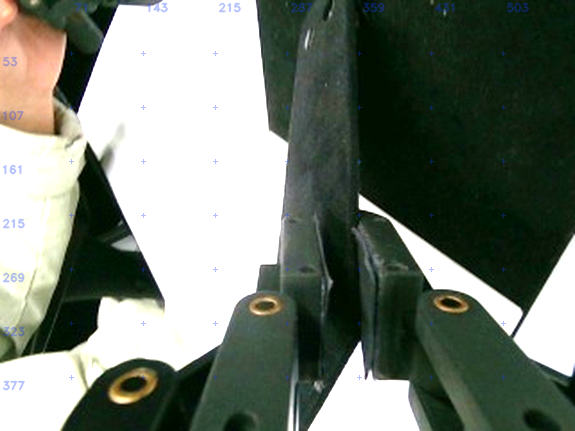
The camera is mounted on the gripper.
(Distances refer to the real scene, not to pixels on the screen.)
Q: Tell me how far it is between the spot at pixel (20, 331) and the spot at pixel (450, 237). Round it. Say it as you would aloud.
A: forty-seven centimetres
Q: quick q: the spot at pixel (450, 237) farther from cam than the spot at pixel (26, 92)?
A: no
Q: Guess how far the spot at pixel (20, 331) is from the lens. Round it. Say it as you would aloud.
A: forty-three centimetres
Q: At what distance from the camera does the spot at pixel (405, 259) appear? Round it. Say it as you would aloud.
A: eight centimetres
